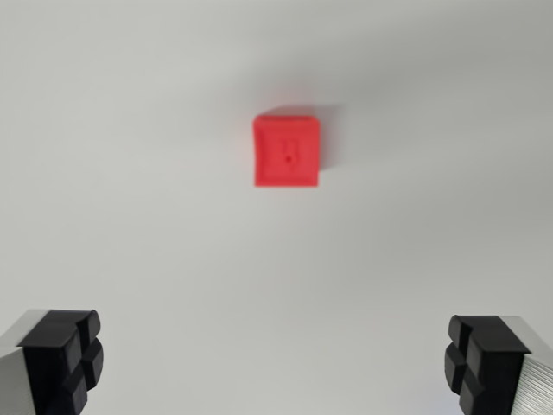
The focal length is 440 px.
The red cube at (288,151) lies at roughly 35.9 cm from the camera.
A straight line from the red cube at (288,151) to point (437,186) would be 15.5 cm long.
The range from the camera to the plain white tabletop at (130,173) is 41.7 cm.
The distance separating the plain white tabletop at (130,173) and point (105,117) is roughly 5.5 cm.
Point (491,268) has a depth from the camera of 43.9 cm.
The 3D distance between point (491,268) and point (94,148) comes to 40.1 cm.
